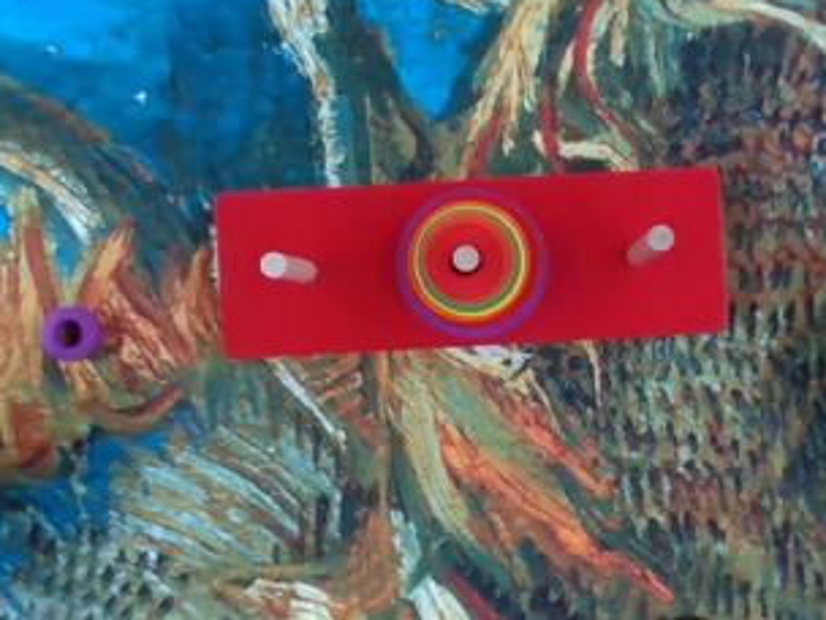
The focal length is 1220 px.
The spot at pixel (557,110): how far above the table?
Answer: 0.0 cm
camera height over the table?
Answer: 43.6 cm
